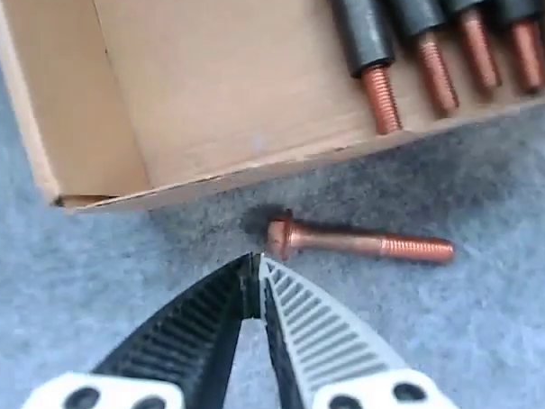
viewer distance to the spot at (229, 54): 15.5 centimeters
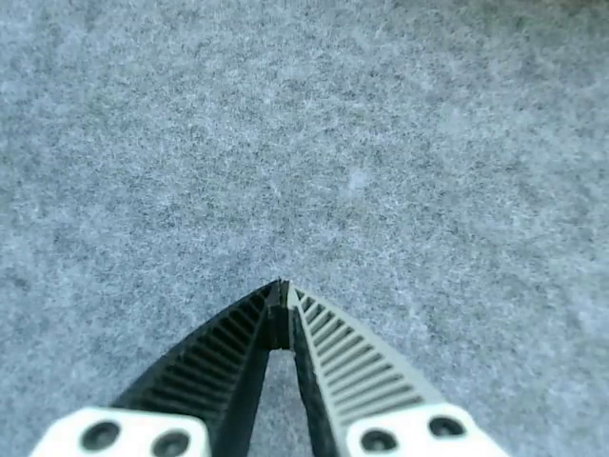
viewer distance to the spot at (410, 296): 12.6 centimeters
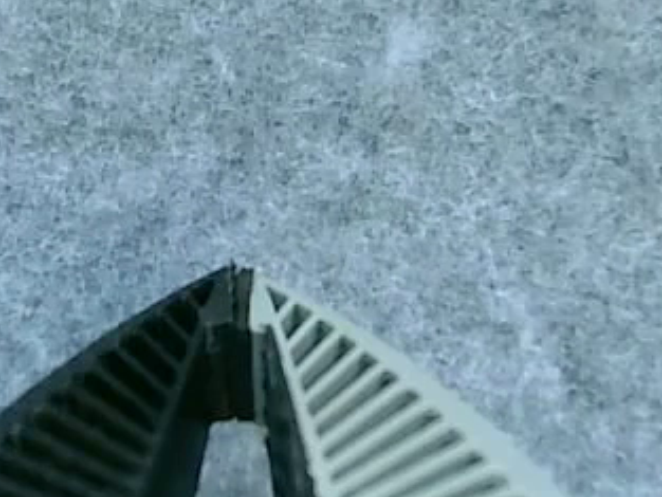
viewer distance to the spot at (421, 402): 10.0 centimeters
